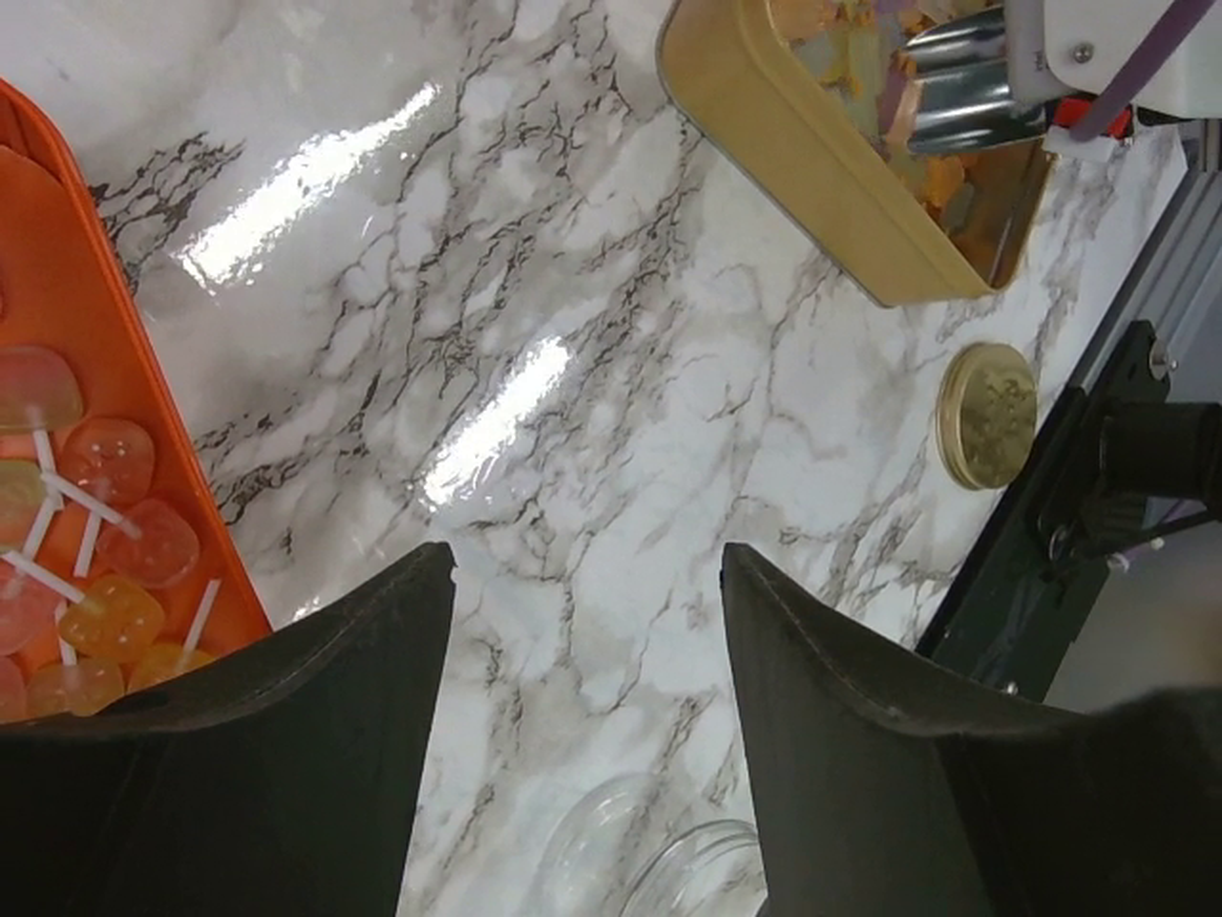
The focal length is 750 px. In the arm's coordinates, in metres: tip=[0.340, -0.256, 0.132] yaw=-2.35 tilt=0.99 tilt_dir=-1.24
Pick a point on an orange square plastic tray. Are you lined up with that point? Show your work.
Orange square plastic tray: at (65, 300)
Where the gripper would land if lowered straight down: (404, 518)
Gap right in the image ≈ -0.088 m
Gap up in the image ≈ 0.061 m
Image right, in the arm's axes = (cos(yaw), sin(yaw)) = (cos(-2.35), sin(-2.35)) = (-0.703, -0.711)
Image up, in the arm's axes = (-sin(yaw), cos(yaw)) = (0.711, -0.703)
Move = gap right × image right + gap up × image up = -0.088 × (-0.703, -0.711) + 0.061 × (0.711, -0.703) = (0.105, 0.020) m
Goal = tip + move = (0.340, -0.256) + (0.105, 0.020) = (0.445, -0.236) m
Length of the move = √(0.105² + 0.020²) = 0.107 m
Lined up (within 0.02 m)? 0.107 ≥ 0.02, so no
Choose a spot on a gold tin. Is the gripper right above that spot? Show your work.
Gold tin: at (736, 77)
Where the gripper would land if lowered straight down: (404, 518)
Gap right in the image ≈ 0.106 m
Gap up in the image ≈ 0.152 m
Image right, in the arm's axes = (cos(yaw), sin(yaw)) = (cos(-2.35), sin(-2.35)) = (-0.703, -0.711)
Image up, in the arm's axes = (-sin(yaw), cos(yaw)) = (0.711, -0.703)
Move = gap right × image right + gap up × image up = 0.106 × (-0.703, -0.711) + 0.152 × (0.711, -0.703) = (0.034, -0.182) m
Goal = tip + move = (0.340, -0.256) + (0.034, -0.182) = (0.374, -0.438) m
Length of the move = √(0.034² + (-0.182)²) = 0.185 m
Lined up (within 0.02 m)? 0.185 ≥ 0.02, so no
